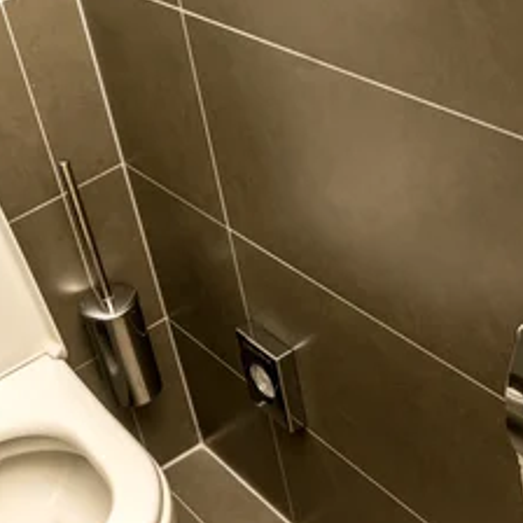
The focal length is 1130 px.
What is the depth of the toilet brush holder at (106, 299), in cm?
178.3
